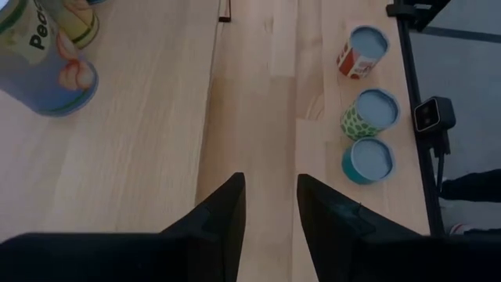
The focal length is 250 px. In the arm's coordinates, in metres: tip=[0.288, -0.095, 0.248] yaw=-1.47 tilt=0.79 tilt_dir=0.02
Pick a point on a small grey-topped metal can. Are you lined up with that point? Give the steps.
Small grey-topped metal can: at (371, 116)
Spot straight below the gripper: (254, 222)
Offset right in the picture ≈ 0.173 m
Offset up in the picture ≈ 0.155 m
Picture right, in the arm's axes = (cos(yaw), sin(yaw)) = (cos(-1.47), sin(-1.47)) = (0.101, -0.995)
Picture up, in the arm's axes = (-sin(yaw), cos(yaw)) = (0.995, 0.101)
Move = offset right × picture right + offset up × picture up = 0.173 × (0.101, -0.995) + 0.155 × (0.995, 0.101) = (0.172, -0.156) m
Goal = tip + move = (0.288, -0.095) + (0.172, -0.156) = (0.460, -0.251) m
Distance to move = √(0.172² + (-0.156)²) = 0.232 m
Lined up (within 0.02 m)? 0.232 ≥ 0.02, so no
